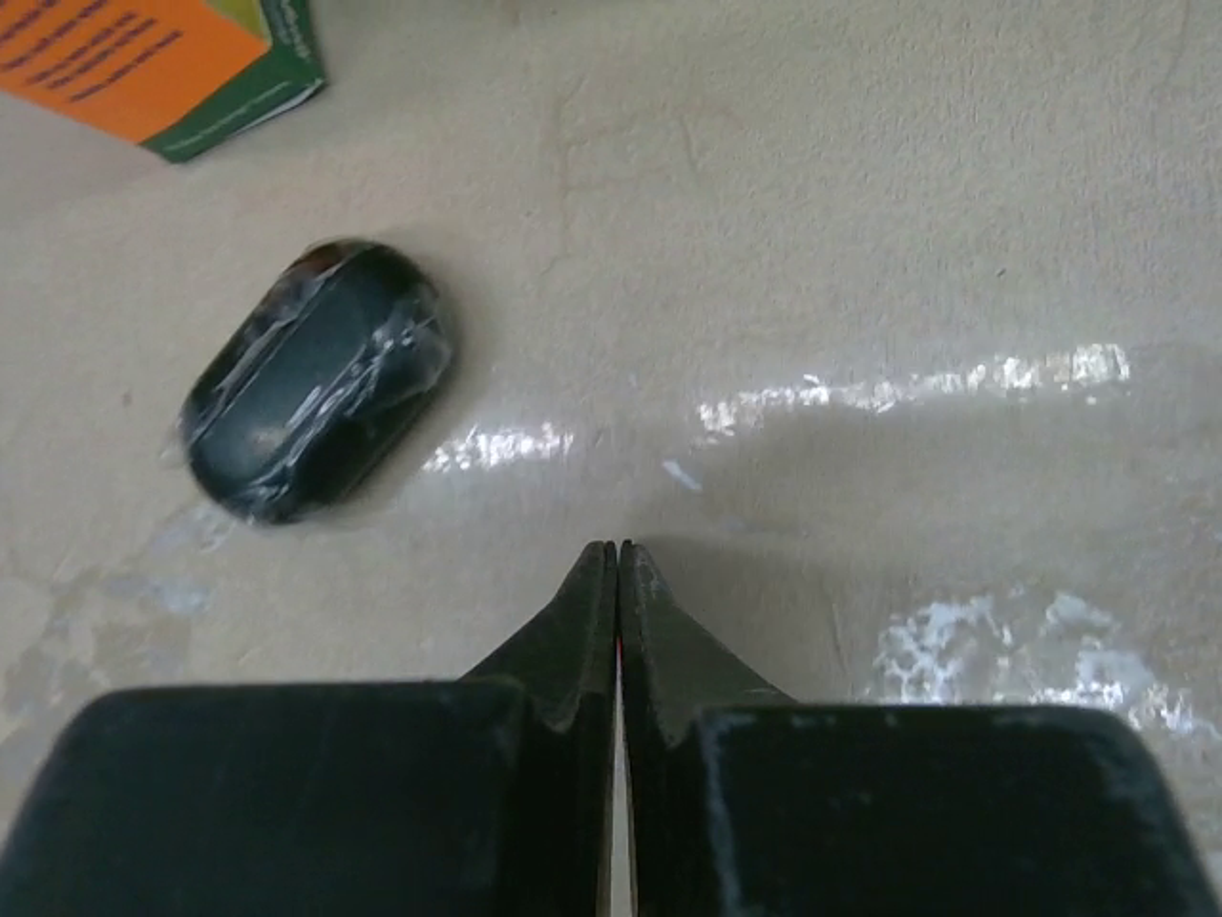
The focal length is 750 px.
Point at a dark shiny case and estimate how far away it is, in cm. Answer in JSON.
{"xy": [316, 404], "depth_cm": 14.6}
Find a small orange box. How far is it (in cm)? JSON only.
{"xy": [153, 67], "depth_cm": 14.7}
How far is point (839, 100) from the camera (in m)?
0.15
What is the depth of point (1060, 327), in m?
0.14
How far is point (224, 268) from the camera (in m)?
0.18
